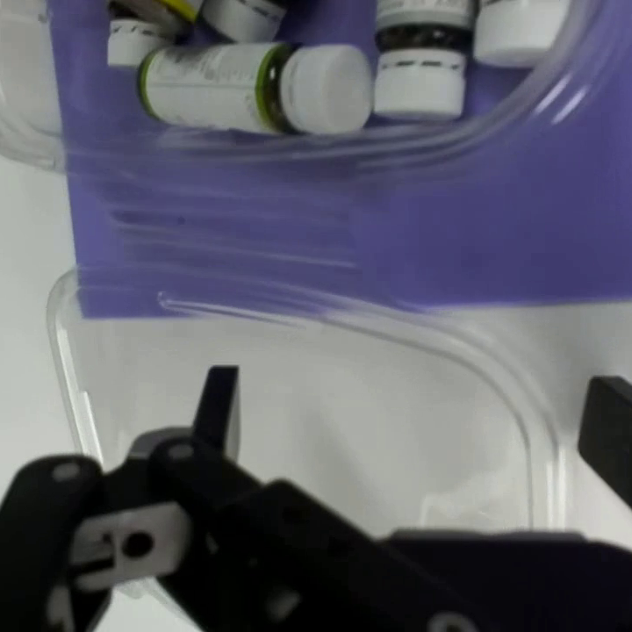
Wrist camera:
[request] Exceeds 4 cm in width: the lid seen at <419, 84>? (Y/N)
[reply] N.
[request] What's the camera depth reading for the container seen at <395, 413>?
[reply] Roughly 19.5 cm.
